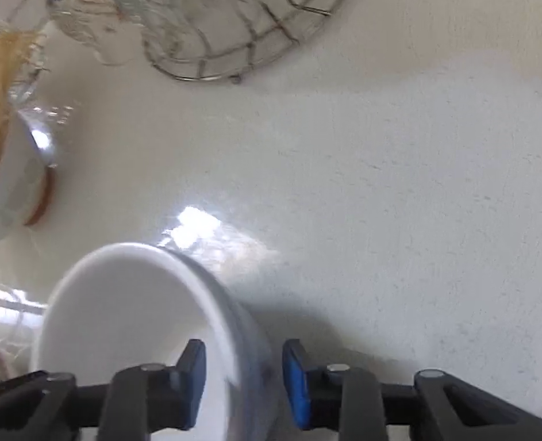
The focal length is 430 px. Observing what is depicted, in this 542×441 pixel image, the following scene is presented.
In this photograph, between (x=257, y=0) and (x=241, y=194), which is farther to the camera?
(x=257, y=0)

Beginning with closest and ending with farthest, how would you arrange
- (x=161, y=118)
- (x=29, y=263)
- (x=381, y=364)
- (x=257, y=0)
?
(x=381, y=364)
(x=257, y=0)
(x=161, y=118)
(x=29, y=263)

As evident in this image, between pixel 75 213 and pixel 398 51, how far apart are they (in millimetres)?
233

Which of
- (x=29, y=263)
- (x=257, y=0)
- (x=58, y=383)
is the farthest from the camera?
(x=29, y=263)

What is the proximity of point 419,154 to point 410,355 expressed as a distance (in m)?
0.085

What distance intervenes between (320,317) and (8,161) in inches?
8.64

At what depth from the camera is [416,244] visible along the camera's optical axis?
0.552ft

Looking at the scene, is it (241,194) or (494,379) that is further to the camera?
(241,194)

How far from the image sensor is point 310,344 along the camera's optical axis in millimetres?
177

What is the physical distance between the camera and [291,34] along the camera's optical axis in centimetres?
22.6

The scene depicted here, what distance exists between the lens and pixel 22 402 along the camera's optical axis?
73mm

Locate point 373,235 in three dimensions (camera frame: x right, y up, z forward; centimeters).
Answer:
(4.4, -0.6, 17.8)

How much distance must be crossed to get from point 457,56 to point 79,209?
0.255 m

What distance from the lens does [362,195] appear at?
0.607 ft

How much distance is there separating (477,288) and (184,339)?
0.124 m

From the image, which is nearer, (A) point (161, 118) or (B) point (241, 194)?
(B) point (241, 194)

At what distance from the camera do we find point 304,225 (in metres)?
0.195

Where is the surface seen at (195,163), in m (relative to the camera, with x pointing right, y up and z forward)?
(-0.042, 0.033, 0.237)

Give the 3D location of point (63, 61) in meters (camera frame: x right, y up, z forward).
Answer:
(-0.201, 0.160, 0.363)

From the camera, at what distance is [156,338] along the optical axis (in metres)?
0.179

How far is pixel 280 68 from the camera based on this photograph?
9.00 inches

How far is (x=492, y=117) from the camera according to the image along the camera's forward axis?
166mm

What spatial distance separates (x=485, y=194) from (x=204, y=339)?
0.134 meters
